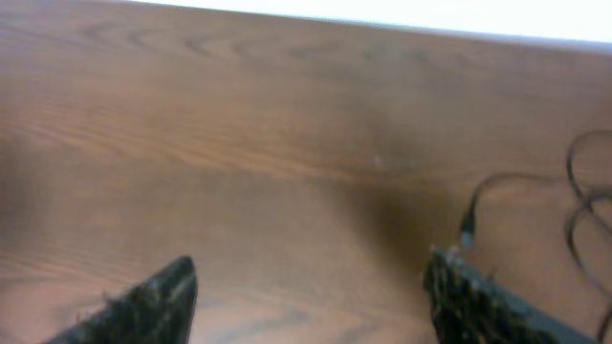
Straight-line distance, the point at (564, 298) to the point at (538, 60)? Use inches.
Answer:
16.6 inches
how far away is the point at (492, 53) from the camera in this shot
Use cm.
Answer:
57.4 centimetres
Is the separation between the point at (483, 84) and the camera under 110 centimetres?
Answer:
yes
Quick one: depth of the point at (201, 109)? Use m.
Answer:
0.499 metres
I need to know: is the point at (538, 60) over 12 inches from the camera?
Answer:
yes
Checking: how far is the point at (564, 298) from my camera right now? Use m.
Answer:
0.386 metres
